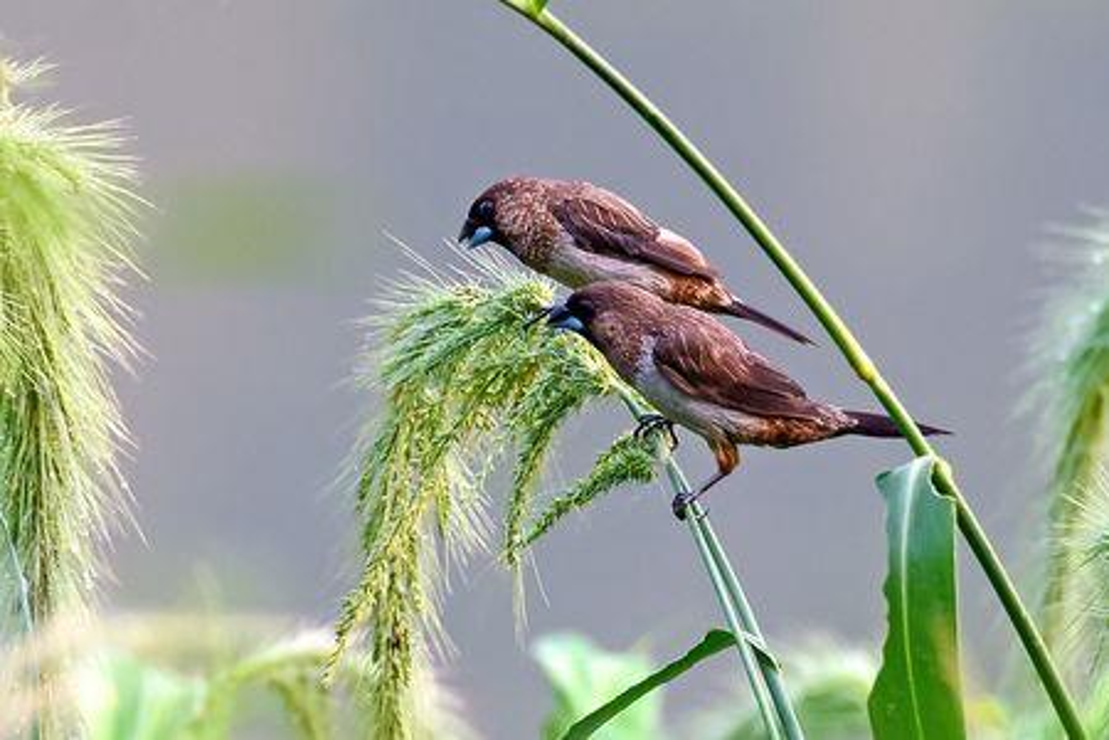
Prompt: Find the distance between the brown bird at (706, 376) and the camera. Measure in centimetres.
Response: Around 95.8 centimetres

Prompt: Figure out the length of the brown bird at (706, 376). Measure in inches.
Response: Around 4.3 inches

